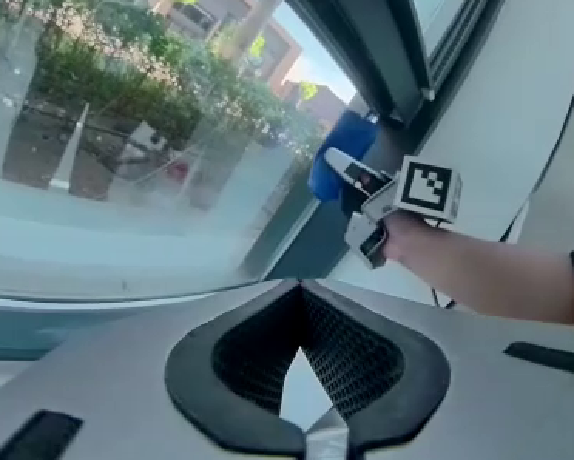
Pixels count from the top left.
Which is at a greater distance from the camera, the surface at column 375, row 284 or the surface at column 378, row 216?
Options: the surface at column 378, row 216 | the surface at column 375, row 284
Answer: the surface at column 375, row 284
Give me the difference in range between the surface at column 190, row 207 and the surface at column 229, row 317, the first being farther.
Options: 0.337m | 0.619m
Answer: 0.337m
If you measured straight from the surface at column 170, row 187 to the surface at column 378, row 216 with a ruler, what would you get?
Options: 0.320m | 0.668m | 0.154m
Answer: 0.320m
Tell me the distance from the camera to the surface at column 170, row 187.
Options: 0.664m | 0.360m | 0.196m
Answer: 0.360m
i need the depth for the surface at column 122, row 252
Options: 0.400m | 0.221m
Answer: 0.400m
